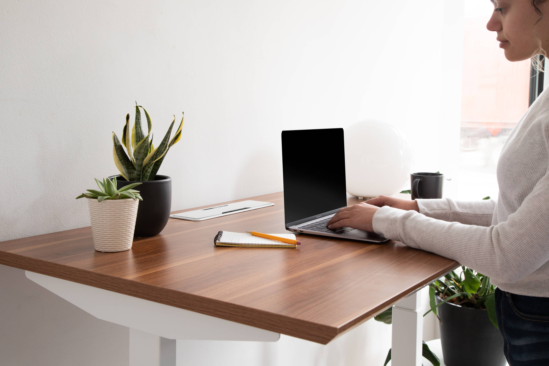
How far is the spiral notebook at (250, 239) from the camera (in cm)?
86.6
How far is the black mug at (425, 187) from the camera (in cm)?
133.4
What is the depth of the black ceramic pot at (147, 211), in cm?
89.9
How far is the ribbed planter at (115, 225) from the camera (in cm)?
79.2
